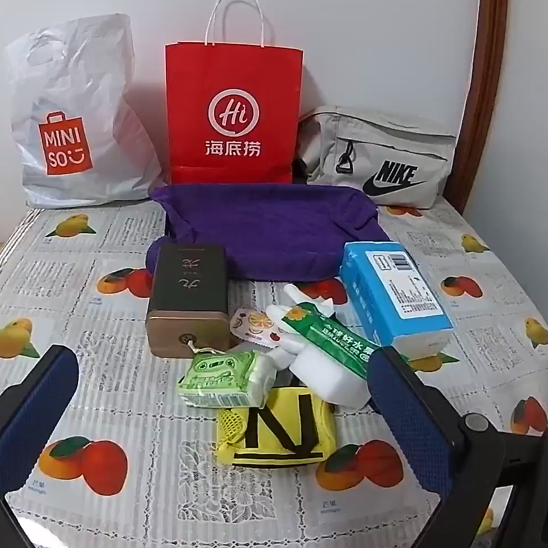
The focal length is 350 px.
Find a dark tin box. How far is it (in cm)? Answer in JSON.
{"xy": [189, 303], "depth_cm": 32.9}
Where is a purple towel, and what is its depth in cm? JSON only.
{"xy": [275, 230], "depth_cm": 54.0}
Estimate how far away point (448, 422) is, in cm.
6.3
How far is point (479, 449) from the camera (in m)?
0.052
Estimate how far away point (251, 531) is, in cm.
20.4
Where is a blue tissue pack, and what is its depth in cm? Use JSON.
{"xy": [395, 292], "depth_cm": 35.4}
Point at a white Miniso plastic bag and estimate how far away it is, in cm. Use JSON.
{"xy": [77, 129], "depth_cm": 46.8}
